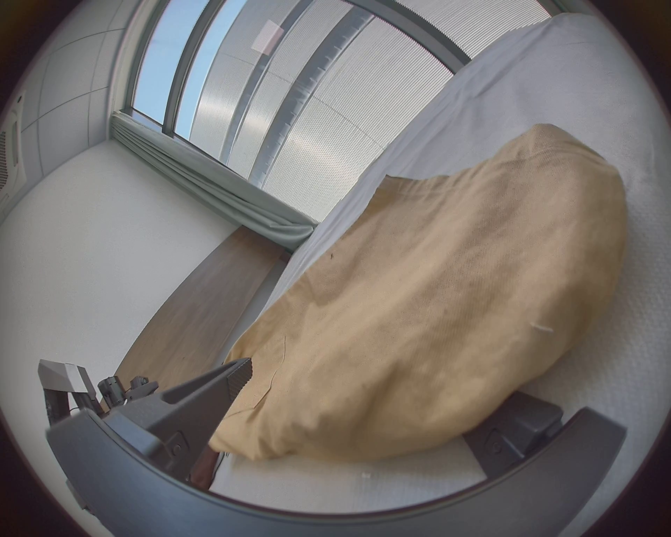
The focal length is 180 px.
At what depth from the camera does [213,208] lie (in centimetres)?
119.8

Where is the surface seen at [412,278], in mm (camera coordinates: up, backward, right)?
(-5, -100, 45)

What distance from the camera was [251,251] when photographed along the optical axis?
1.201 metres

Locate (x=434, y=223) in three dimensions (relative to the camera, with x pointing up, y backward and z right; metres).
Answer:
(0.032, -0.117, 0.071)

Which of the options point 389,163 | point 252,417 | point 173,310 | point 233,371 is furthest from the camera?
point 173,310

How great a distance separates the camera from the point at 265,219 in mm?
1171

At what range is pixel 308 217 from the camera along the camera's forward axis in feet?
3.977

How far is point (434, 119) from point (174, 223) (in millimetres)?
1503

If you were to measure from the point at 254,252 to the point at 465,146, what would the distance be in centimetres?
128.0

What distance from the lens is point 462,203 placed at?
100mm

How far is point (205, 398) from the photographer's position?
1.92 inches

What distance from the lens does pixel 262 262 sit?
1.207 m

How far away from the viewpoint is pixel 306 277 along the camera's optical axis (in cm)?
24.9

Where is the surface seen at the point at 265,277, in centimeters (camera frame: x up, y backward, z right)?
(-5.7, -115.2, -46.0)

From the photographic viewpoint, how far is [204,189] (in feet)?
3.475

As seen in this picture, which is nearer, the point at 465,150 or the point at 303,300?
the point at 465,150

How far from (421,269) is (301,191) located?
130.1 cm

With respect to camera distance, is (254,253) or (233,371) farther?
(254,253)

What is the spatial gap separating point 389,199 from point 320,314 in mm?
154

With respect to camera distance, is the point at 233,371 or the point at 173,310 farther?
the point at 173,310

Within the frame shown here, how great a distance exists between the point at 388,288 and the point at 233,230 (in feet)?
4.618

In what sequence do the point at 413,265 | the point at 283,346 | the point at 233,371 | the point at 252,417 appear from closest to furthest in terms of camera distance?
1. the point at 233,371
2. the point at 413,265
3. the point at 252,417
4. the point at 283,346

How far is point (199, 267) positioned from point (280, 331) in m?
1.018
